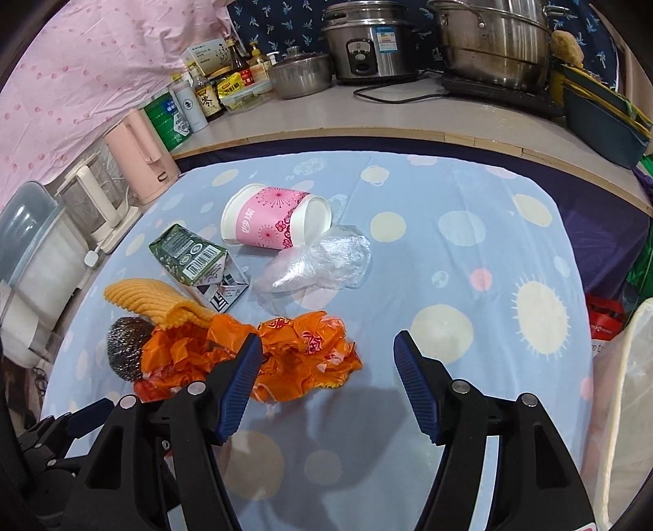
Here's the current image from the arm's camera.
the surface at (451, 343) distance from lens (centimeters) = 15.3
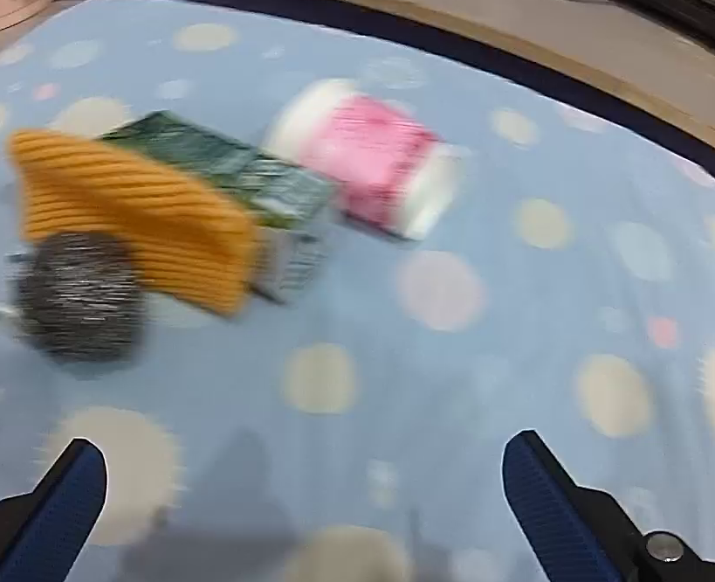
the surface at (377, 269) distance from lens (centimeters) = 27.3
